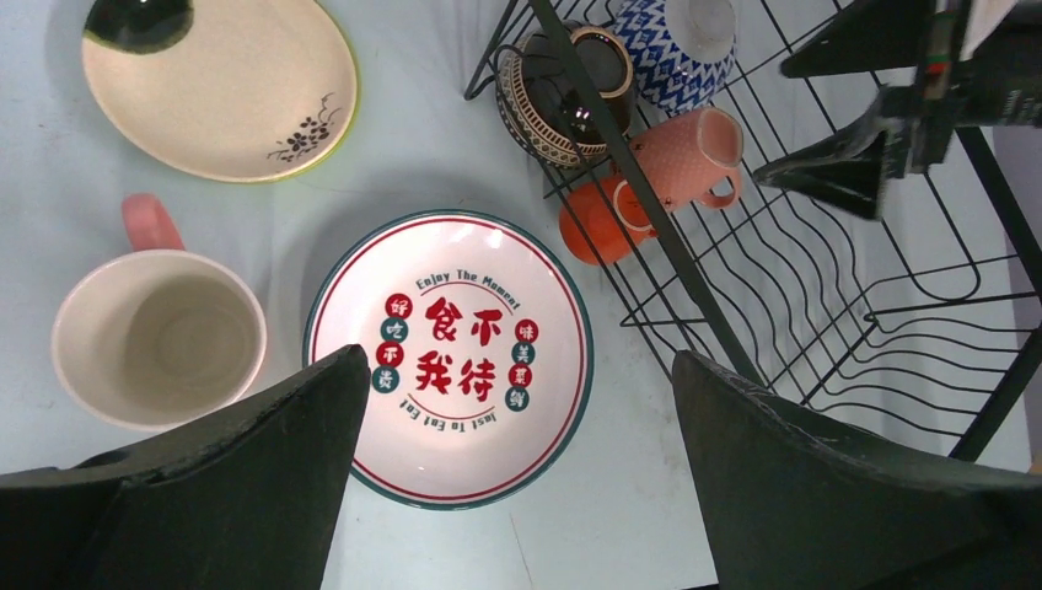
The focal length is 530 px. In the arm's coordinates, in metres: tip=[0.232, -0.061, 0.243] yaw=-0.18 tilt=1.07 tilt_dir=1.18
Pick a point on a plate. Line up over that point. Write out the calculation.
Plate: at (450, 294)
Going straight down, the gripper lands at: (398, 366)
Gap right in the picture ≈ 0.034 m
Gap up in the picture ≈ 0.051 m
Picture right, in the arm's axes = (cos(yaw), sin(yaw)) = (cos(-0.18), sin(-0.18)) = (0.984, -0.179)
Picture up, in the arm's axes = (-sin(yaw), cos(yaw)) = (0.179, 0.984)
Move = gap right × picture right + gap up × picture up = 0.034 × (0.984, -0.179) + 0.051 × (0.179, 0.984) = (0.043, 0.044) m
Goal = tip + move = (0.232, -0.061) + (0.043, 0.044) = (0.275, -0.017) m
Distance to move = √(0.043² + 0.044²) = 0.062 m
Lined up already (within 0.02 m)? 0.062 ≥ 0.02, so no
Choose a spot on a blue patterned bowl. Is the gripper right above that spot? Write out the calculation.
Blue patterned bowl: at (678, 37)
Going straight down, the gripper lands at: (398, 366)
Gap right in the picture ≈ 0.204 m
Gap up in the picture ≈ 0.261 m
Picture right, in the arm's axes = (cos(yaw), sin(yaw)) = (cos(-0.18), sin(-0.18)) = (0.984, -0.179)
Picture up, in the arm's axes = (-sin(yaw), cos(yaw)) = (0.179, 0.984)
Move = gap right × picture right + gap up × picture up = 0.204 × (0.984, -0.179) + 0.261 × (0.179, 0.984) = (0.247, 0.220) m
Goal = tip + move = (0.232, -0.061) + (0.247, 0.220) = (0.479, 0.159) m
Distance to move = √(0.247² + 0.220²) = 0.331 m
Lined up (within 0.02 m)? 0.331 ≥ 0.02, so no
